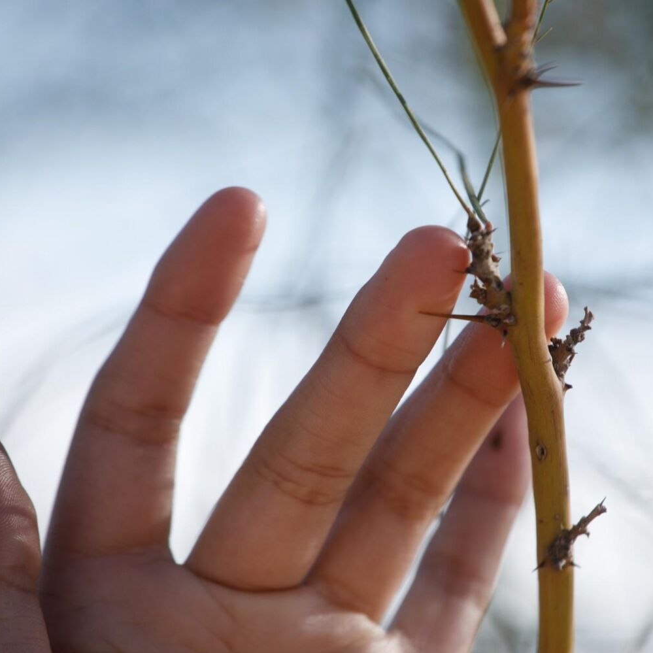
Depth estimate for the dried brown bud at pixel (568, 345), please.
Roughly 18.5 centimetres

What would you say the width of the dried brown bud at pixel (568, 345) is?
Roughly 0.5 centimetres

